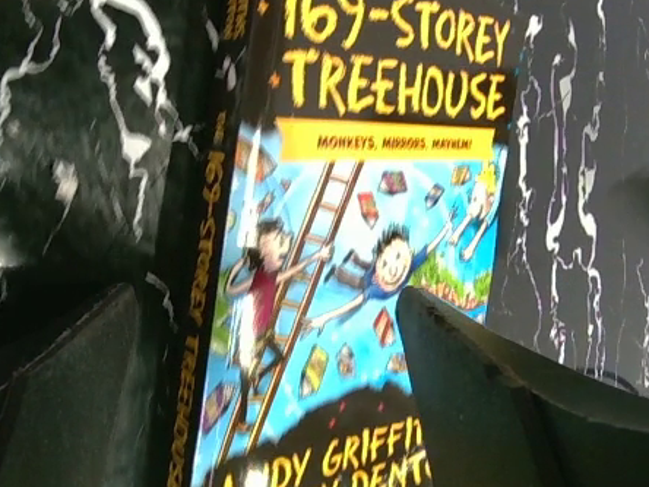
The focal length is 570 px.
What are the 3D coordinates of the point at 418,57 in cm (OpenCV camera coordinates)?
(3.1, -6.2, 19.2)

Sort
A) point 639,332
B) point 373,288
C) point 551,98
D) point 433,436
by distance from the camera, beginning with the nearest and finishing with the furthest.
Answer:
point 433,436 < point 373,288 < point 551,98 < point 639,332

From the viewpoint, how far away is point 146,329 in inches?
6.11

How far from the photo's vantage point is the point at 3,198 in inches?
4.91

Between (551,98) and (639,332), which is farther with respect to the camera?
(639,332)

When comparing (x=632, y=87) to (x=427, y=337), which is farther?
(x=632, y=87)

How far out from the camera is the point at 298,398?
0.579 feet

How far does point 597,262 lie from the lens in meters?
0.370

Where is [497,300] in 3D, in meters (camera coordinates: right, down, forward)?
(0.085, 0.028, 0.289)

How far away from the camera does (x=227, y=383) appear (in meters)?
0.157

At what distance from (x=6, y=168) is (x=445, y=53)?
0.479 ft

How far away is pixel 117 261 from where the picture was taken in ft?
0.481

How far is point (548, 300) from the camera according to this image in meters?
0.329

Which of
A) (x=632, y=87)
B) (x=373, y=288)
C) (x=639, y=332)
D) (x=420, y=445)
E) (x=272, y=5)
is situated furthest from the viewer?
(x=639, y=332)

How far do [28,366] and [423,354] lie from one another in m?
0.086

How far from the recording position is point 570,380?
91mm

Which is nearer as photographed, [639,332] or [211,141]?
[211,141]

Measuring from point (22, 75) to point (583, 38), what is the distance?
295 mm

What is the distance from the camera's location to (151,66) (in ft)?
0.477

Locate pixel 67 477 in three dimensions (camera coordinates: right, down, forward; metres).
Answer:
(-0.046, 0.042, 0.099)

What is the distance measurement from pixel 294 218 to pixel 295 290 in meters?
0.022

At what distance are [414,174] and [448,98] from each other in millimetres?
31

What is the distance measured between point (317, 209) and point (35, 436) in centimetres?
10.4
